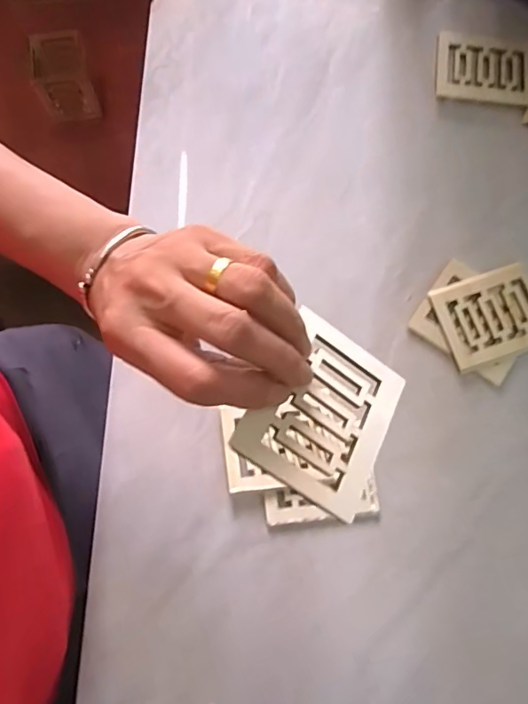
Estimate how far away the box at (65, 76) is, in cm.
64.3
